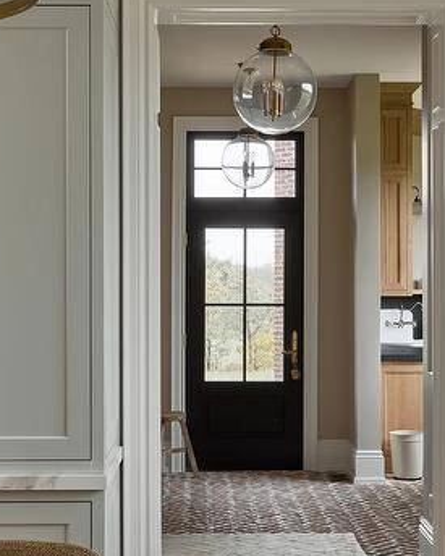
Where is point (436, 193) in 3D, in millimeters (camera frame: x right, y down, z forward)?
(735, -293, 4035)

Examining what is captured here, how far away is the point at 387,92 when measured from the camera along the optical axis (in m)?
8.61

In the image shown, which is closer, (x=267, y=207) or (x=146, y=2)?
(x=146, y=2)

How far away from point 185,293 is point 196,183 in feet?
2.72

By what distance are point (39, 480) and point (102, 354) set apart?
1.25 feet

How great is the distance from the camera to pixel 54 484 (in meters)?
3.12

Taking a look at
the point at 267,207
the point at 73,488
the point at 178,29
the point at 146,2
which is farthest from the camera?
the point at 267,207

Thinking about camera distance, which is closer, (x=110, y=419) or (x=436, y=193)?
(x=110, y=419)

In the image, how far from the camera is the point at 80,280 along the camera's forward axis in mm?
3196

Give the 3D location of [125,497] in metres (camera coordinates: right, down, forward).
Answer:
(-0.31, 0.69, 3.66)

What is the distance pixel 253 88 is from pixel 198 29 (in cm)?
206

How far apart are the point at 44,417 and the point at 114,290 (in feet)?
1.74

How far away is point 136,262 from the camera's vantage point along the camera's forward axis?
3655mm

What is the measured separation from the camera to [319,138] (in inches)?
343

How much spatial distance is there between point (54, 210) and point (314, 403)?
18.6ft

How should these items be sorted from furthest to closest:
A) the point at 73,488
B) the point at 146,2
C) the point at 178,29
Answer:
the point at 178,29 → the point at 146,2 → the point at 73,488

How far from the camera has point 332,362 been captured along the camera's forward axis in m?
8.68

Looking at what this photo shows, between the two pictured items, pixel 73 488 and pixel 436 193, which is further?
pixel 436 193

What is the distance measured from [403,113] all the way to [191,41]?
2.24 metres

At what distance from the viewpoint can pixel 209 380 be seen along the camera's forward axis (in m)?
8.76

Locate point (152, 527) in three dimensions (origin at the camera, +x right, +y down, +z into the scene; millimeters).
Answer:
(-222, 797, 3713)

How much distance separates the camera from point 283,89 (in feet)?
15.7

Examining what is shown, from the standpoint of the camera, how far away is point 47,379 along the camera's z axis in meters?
3.19
